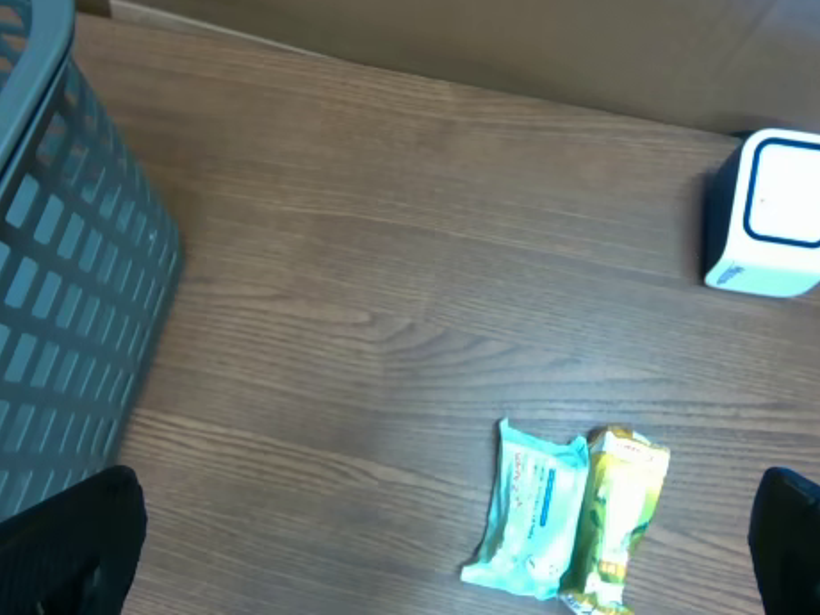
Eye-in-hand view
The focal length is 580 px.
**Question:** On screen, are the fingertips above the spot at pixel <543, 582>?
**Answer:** yes

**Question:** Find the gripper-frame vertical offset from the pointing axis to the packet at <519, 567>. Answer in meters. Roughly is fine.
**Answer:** 0.30 meters down

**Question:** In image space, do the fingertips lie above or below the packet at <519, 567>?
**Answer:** above

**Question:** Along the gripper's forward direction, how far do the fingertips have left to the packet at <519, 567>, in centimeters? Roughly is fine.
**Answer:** 23 centimeters

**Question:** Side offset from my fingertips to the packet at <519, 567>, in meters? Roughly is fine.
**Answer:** 0.06 meters to the right

